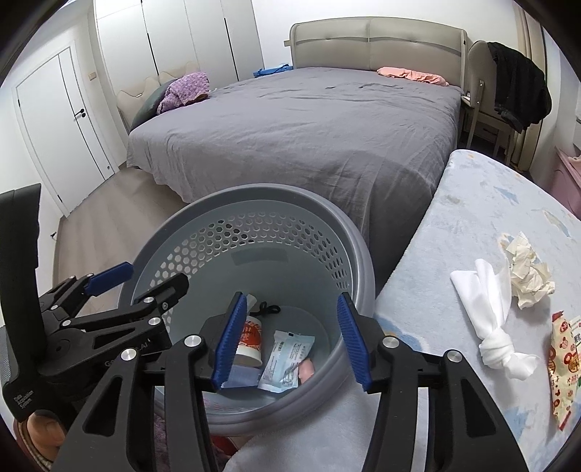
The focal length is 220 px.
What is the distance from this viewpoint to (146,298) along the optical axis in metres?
0.12

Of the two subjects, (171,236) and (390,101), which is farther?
(390,101)

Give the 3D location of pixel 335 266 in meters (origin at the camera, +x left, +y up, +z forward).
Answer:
(-0.049, -0.021, 0.246)

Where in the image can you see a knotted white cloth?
[496,327]

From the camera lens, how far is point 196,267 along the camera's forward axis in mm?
305

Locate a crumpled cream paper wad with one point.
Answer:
[528,271]

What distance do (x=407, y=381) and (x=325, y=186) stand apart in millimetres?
281

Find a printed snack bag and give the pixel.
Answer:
(565, 367)

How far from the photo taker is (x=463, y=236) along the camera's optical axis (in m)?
0.20

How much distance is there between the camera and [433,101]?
1.806ft

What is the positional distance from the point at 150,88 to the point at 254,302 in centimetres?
224.8

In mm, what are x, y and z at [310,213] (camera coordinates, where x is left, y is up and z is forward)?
(-20, 38, 240)

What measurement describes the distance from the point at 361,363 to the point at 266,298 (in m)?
0.34

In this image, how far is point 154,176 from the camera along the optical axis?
942 millimetres

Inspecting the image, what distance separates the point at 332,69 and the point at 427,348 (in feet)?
7.51

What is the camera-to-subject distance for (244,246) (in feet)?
1.07

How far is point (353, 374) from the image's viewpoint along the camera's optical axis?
0.13 metres

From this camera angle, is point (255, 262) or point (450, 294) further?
point (255, 262)

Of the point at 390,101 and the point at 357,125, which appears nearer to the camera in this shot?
the point at 357,125

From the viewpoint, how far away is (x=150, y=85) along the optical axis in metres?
1.35
